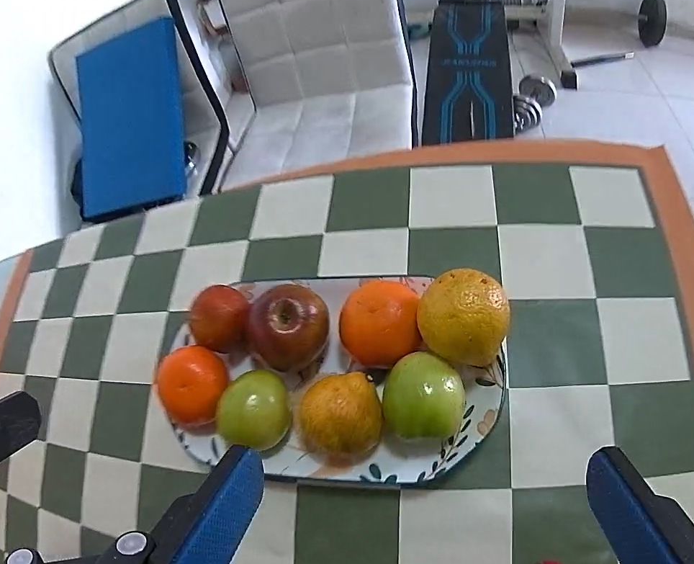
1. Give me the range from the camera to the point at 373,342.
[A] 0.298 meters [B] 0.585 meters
A
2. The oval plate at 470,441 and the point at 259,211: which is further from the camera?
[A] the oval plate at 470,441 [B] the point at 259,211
B
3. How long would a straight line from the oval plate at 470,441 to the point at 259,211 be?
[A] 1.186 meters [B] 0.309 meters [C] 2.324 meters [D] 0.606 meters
B
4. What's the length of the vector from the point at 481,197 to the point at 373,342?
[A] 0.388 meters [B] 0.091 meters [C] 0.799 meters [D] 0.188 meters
D
